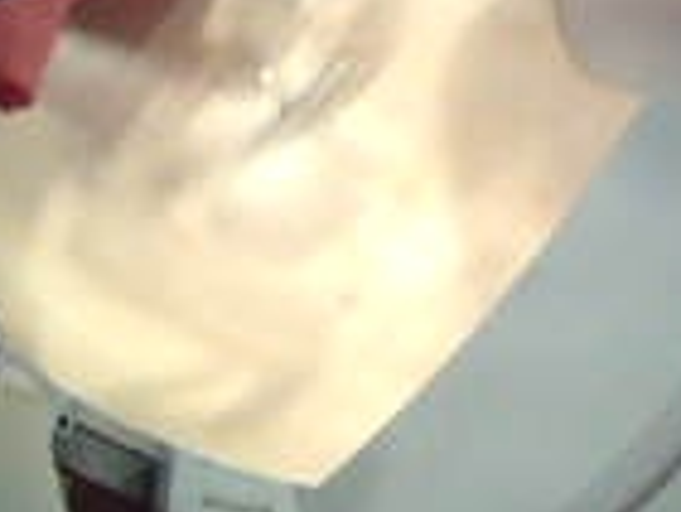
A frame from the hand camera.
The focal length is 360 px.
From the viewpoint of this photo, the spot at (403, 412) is 101 cm away.
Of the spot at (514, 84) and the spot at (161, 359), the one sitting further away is the spot at (161, 359).
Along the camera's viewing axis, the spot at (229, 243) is 27 cm out.
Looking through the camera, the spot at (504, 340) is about 81 cm away.
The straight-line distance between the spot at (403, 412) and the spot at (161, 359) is 83 cm.
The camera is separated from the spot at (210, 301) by 29 cm.
